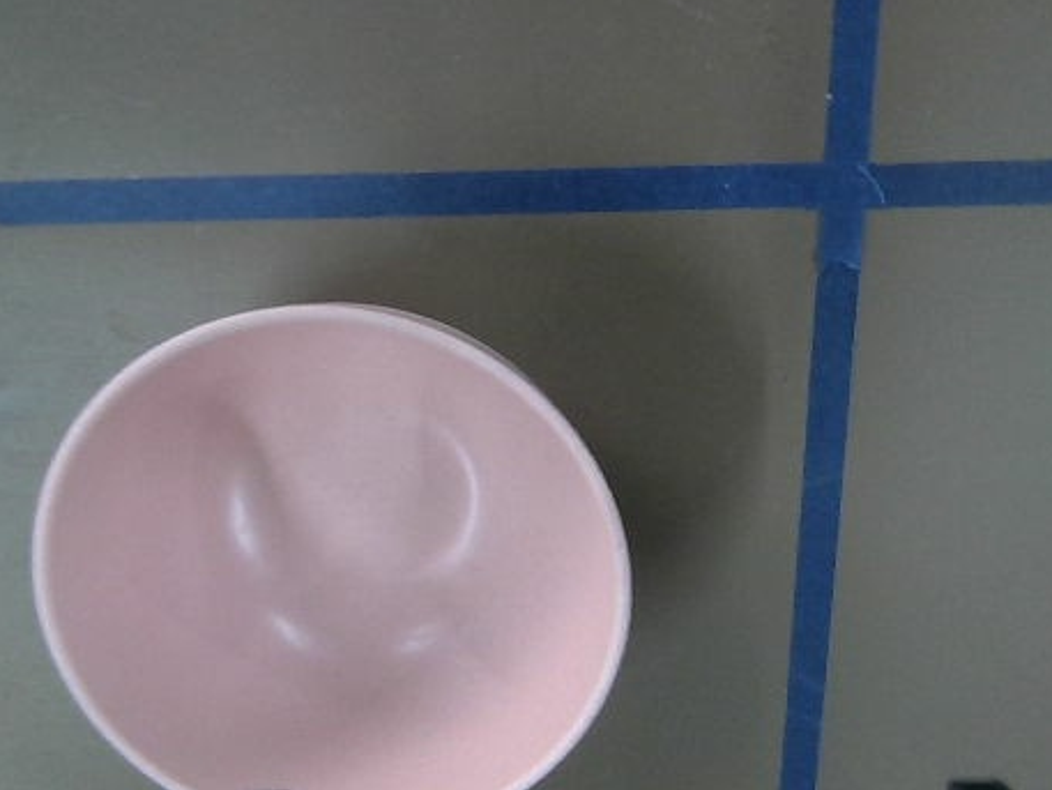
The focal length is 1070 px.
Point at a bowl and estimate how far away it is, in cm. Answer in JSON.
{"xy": [332, 574], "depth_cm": 26.6}
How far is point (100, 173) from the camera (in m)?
0.24
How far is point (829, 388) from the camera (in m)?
0.25
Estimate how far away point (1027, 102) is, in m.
0.23
